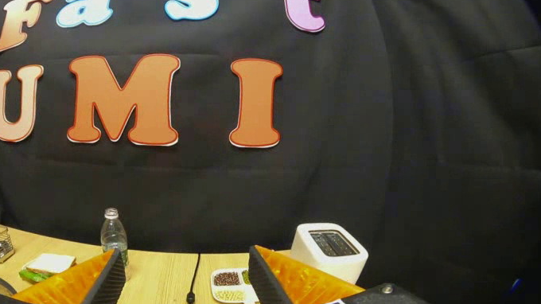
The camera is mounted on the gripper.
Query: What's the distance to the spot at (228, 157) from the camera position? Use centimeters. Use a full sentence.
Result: The depth of the spot at (228, 157) is 77.8 centimeters.
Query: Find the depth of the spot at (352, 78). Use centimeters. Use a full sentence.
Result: The estimated depth of the spot at (352, 78) from the camera is 87.4 centimeters.
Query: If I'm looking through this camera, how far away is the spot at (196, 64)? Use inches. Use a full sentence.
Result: Seen from the camera, the spot at (196, 64) lies at a depth of 28.4 inches.
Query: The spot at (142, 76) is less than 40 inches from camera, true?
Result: yes
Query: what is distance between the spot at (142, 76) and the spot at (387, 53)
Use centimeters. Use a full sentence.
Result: The distance of the spot at (142, 76) from the spot at (387, 53) is about 95.6 centimeters.
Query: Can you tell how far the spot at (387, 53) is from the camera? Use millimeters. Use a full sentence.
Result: From the viewpoint of this photo, the spot at (387, 53) is 919 millimeters away.
